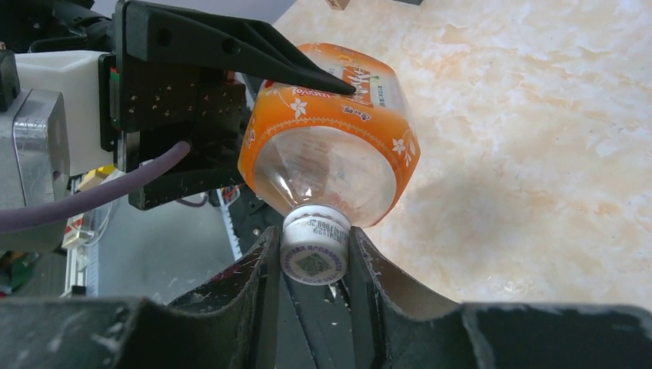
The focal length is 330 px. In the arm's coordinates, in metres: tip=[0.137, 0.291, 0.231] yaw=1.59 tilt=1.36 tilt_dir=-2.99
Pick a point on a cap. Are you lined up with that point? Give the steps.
Cap: pixel (314, 250)
Going straight down, the gripper lands at: (317, 232)
Offset right in the image ≈ 0.008 m
Offset up in the image ≈ -0.012 m
Image right, in the arm's axes = (cos(yaw), sin(yaw)) = (cos(1.59), sin(1.59)) = (-0.019, 1.000)
Image up, in the arm's axes = (-sin(yaw), cos(yaw)) = (-1.000, -0.019)
Move = offset right × image right + offset up × image up = 0.008 × (-0.019, 1.000) + (-0.012) × (-1.000, -0.019) = (0.012, 0.008) m
New position = tip + move = (0.137, 0.291) + (0.012, 0.008) = (0.149, 0.299) m
Length of the move = √(0.012² + 0.008²) = 0.014 m
Lined up (within 0.02 m)? 0.014 < 0.02, so yes
